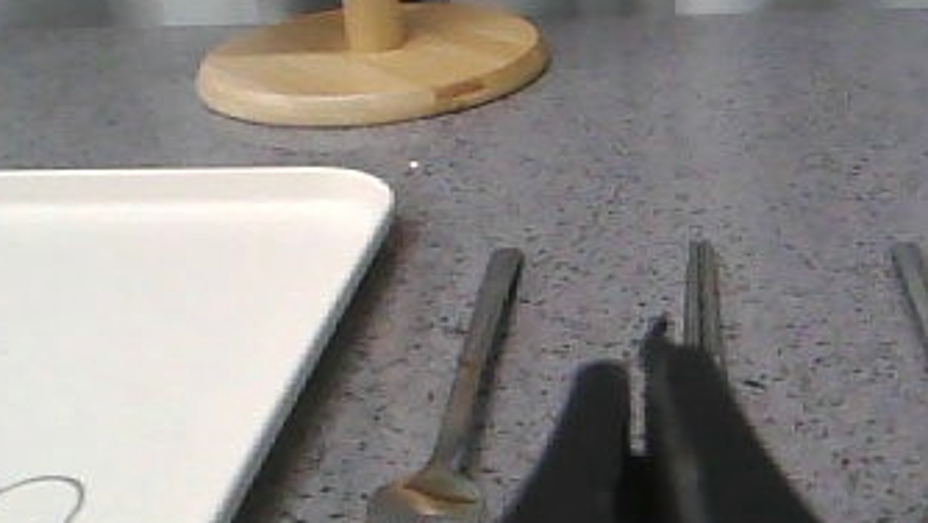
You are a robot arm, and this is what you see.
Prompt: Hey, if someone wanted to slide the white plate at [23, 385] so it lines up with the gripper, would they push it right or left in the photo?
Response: right

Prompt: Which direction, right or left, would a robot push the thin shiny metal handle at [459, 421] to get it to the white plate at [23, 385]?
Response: left

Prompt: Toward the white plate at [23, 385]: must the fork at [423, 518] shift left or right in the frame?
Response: left

